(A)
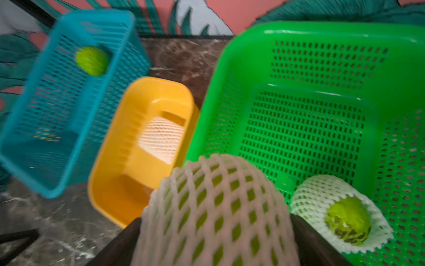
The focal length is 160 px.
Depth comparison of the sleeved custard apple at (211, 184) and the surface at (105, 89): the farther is the surface at (105, 89).
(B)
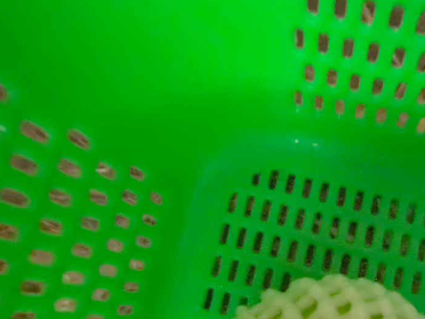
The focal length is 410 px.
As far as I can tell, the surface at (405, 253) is 13.6 cm from the camera.
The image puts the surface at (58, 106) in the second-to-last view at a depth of 42.8 cm.
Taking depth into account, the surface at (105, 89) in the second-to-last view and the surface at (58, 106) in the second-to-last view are 25.1 cm apart.
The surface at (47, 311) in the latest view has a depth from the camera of 10.9 cm.
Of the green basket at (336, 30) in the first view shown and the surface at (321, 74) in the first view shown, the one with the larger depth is the surface at (321, 74) in the first view shown.
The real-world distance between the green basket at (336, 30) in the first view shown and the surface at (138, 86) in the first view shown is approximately 32.9 cm.
